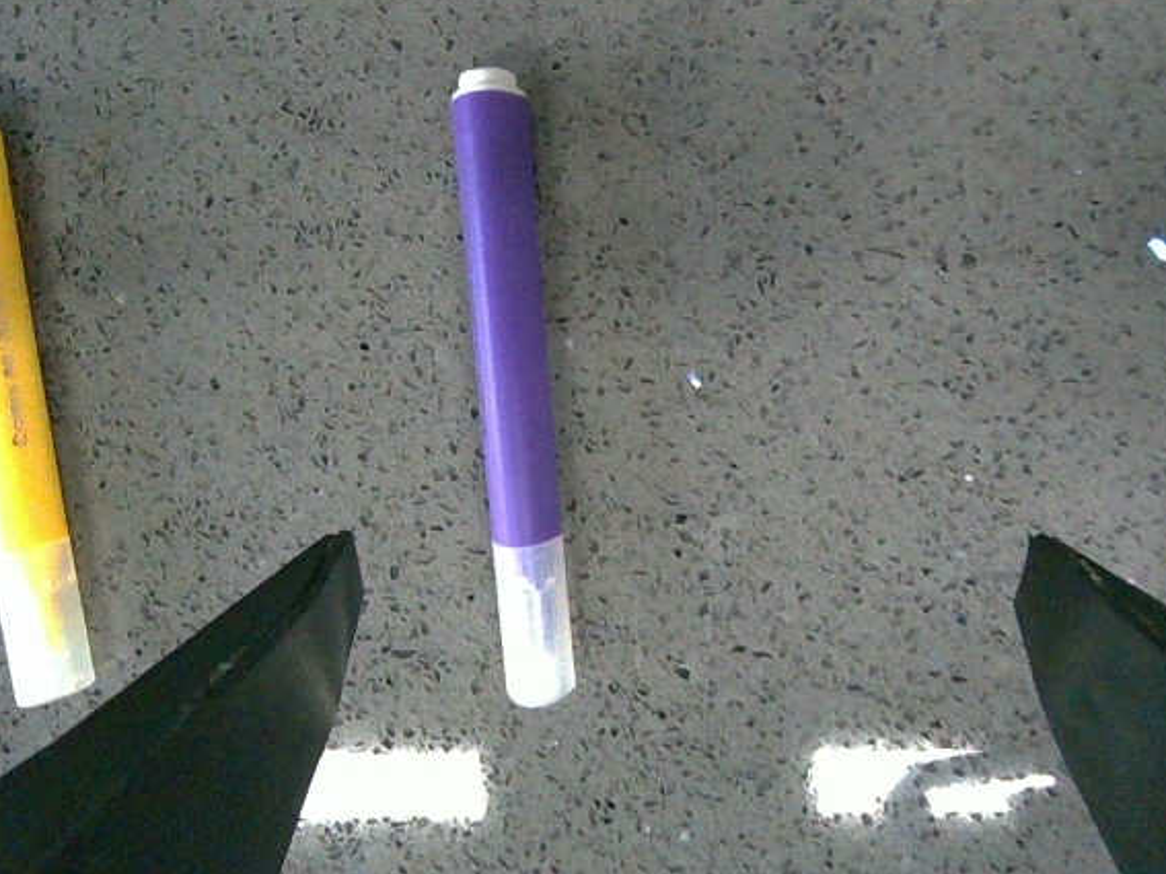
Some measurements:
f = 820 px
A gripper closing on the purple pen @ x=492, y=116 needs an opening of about 1.4 cm.
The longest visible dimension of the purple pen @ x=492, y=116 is 13.1 cm.
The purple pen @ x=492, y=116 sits 16.3 cm from the camera.
